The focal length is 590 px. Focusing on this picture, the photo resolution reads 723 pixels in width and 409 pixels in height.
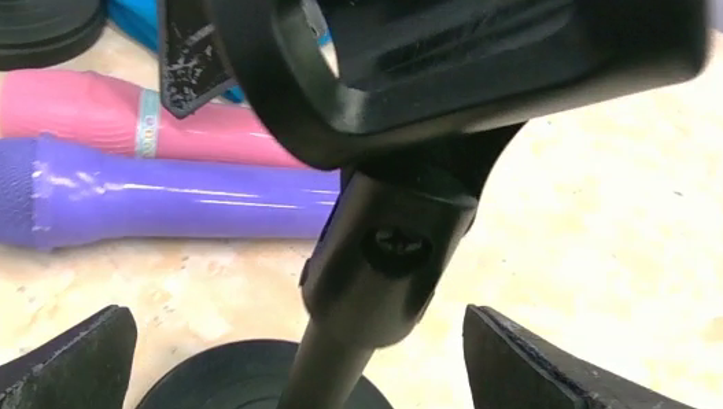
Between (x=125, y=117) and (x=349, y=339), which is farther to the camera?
(x=125, y=117)

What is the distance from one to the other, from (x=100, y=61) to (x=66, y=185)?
14.7cm

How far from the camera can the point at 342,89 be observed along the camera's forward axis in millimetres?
74

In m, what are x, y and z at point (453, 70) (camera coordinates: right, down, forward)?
(0.010, -0.015, 0.070)

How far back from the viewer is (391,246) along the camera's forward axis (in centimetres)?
9.6

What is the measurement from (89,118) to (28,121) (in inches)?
1.05

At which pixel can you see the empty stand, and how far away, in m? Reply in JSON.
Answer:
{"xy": [365, 261], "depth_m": 0.097}

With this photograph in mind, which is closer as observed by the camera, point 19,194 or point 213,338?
point 19,194

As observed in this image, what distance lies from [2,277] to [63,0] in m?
0.19

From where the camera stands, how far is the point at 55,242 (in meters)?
0.23

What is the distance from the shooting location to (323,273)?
0.351 feet

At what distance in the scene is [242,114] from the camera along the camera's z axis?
292 mm

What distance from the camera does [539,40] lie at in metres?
0.06

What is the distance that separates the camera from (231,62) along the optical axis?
68 mm

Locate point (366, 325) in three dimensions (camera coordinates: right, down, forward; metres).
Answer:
(0.001, 0.022, 0.108)

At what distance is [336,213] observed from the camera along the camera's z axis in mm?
99

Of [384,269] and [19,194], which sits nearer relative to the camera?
[384,269]
